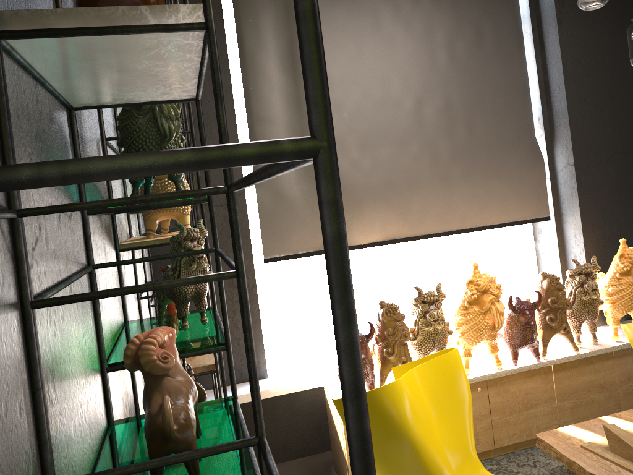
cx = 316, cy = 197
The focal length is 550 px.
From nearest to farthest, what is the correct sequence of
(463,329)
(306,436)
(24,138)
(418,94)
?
(24,138) → (463,329) → (306,436) → (418,94)

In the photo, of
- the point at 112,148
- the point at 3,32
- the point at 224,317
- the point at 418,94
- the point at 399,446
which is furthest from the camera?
the point at 418,94

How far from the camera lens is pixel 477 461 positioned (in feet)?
7.97

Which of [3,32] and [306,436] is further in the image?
[306,436]

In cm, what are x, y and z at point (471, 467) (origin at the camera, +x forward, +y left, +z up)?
(239, -68, -118)

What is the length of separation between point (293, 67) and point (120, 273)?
233 cm

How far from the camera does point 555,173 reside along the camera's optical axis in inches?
162

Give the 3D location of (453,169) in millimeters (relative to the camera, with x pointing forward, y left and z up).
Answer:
(3905, -978, 200)

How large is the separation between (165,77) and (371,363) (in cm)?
245

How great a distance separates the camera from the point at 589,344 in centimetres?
352

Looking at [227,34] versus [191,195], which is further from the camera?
[227,34]

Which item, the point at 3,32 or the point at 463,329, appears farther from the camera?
the point at 463,329

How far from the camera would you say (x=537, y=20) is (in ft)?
13.5

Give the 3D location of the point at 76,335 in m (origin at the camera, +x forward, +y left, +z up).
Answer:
(0.95, 0.42, -0.24)

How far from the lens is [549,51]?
13.2 feet

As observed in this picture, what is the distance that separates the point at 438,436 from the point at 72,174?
2.48 metres

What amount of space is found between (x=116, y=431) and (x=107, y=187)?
2.51 ft

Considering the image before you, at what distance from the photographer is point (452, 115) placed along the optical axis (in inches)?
155

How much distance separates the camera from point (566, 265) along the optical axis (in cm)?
411

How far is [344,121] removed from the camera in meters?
3.71

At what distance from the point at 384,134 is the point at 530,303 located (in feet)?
4.71

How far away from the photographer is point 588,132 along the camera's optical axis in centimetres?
394

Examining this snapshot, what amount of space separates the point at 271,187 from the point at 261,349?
1.05 metres
